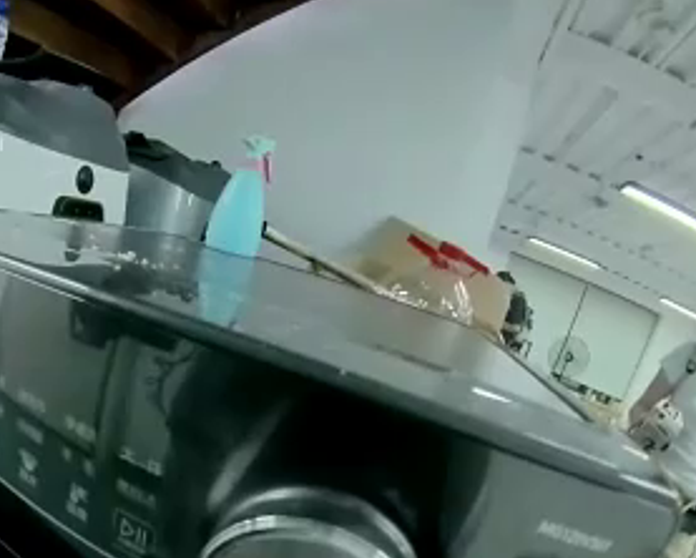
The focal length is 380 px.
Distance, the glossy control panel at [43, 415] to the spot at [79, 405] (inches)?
0.8 inches
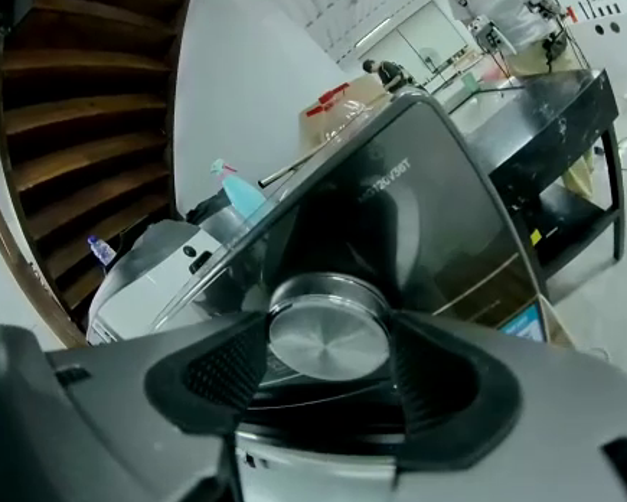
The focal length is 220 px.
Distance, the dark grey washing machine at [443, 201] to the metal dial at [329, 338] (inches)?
3.1 inches
